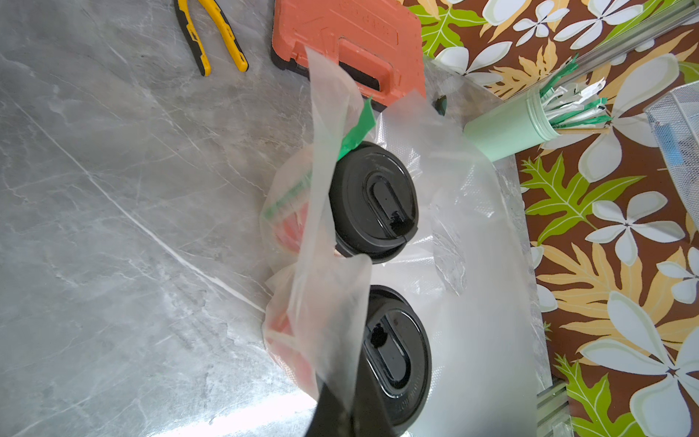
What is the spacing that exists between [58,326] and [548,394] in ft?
2.806

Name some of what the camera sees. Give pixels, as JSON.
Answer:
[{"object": "clear plastic carrier bag", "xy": [327, 312]}]

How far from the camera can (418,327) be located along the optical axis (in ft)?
0.571

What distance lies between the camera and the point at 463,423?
0.435 metres

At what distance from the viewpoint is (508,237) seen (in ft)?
2.011

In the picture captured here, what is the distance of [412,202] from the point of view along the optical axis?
194 millimetres

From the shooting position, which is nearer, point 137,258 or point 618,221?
point 137,258

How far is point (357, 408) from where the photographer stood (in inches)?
2.54

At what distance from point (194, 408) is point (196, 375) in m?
0.028

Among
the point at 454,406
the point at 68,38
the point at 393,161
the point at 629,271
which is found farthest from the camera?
the point at 629,271

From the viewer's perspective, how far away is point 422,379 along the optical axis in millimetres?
166

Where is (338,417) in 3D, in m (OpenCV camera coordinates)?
(-0.003, 0.046, 0.062)

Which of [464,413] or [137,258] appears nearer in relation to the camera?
[137,258]

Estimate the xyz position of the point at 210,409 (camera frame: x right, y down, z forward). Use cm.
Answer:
(-14.2, 18.3, 25.2)

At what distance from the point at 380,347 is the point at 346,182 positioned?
0.335ft

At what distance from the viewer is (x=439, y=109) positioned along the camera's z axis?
52.9 cm

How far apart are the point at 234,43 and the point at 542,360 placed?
84.8 cm

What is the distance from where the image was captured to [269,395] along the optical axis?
0.927ft
